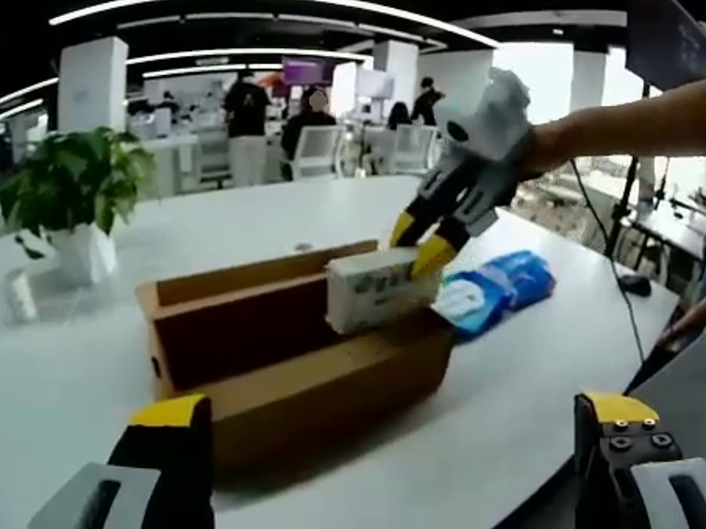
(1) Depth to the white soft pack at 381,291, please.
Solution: 29.4 cm.
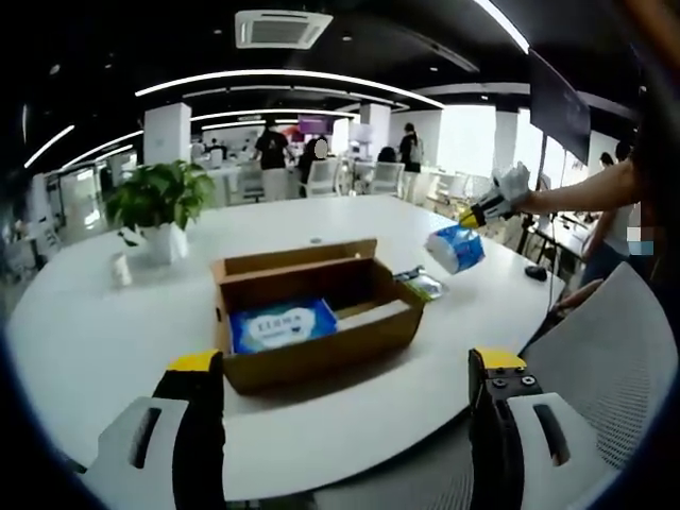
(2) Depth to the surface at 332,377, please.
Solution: 28.6 cm.
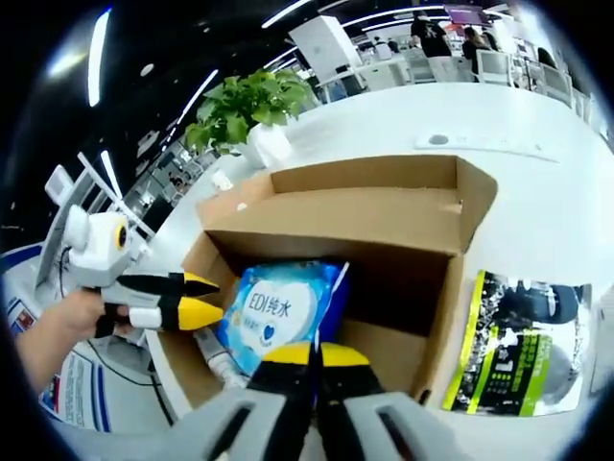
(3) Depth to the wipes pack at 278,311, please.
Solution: 15.3 cm.
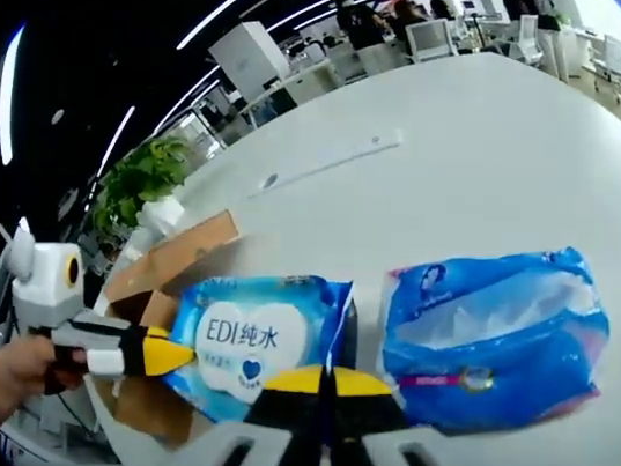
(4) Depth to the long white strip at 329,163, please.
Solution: 38.8 cm.
